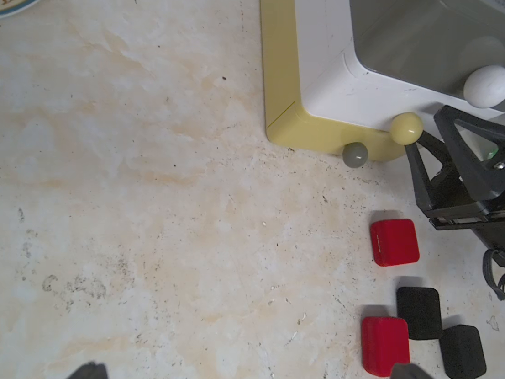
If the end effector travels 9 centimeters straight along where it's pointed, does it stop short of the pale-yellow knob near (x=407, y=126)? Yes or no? yes
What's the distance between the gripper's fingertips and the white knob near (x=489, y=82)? approximately 25.3 centimeters
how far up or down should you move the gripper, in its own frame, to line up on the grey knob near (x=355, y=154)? down: 2.7 centimeters
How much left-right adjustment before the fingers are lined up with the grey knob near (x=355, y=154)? right: 13.1 centimeters
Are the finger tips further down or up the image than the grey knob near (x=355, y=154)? down
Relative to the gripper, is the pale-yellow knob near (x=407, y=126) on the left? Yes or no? no
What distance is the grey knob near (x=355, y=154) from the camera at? approximately 34.7 centimeters
